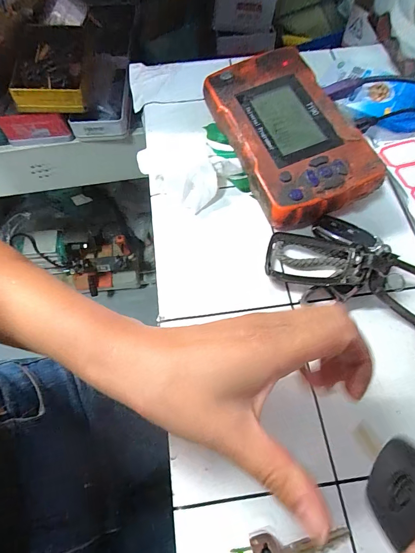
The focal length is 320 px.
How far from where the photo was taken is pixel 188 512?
0.647 feet

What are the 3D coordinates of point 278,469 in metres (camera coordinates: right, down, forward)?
(0.029, 0.080, 0.132)

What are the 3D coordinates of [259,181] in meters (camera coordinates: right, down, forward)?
(0.042, -0.077, 0.260)

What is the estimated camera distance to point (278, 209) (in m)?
0.248

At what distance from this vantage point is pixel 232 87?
30.0cm

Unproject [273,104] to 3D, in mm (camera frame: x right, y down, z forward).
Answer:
(59, -154, 286)

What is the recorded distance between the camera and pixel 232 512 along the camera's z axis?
0.652ft

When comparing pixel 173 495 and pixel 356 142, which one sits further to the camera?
pixel 356 142

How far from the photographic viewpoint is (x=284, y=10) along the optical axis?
1.940 ft

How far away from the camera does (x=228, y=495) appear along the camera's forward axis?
201mm

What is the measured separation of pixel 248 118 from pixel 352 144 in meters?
0.090

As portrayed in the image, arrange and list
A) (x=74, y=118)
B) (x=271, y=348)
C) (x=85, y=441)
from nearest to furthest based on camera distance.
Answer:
(x=271, y=348) → (x=85, y=441) → (x=74, y=118)

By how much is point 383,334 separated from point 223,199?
0.568 feet

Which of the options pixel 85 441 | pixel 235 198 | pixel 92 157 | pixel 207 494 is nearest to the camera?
pixel 207 494

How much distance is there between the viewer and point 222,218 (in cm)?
29.5

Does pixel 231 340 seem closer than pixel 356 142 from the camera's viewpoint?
Yes

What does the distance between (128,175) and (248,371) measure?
1.660 ft

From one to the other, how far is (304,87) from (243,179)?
0.315 feet

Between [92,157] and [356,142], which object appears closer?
[356,142]

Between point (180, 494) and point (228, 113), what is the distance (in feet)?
0.979

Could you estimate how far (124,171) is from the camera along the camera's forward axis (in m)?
0.560

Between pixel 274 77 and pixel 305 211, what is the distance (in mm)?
143

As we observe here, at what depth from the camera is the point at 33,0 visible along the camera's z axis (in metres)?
0.571
